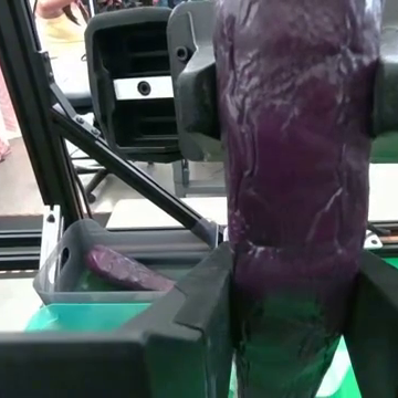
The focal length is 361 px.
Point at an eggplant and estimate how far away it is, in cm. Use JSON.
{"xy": [294, 199], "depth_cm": 7.8}
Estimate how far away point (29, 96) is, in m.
0.417
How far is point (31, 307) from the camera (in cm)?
46.0
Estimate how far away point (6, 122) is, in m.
3.210
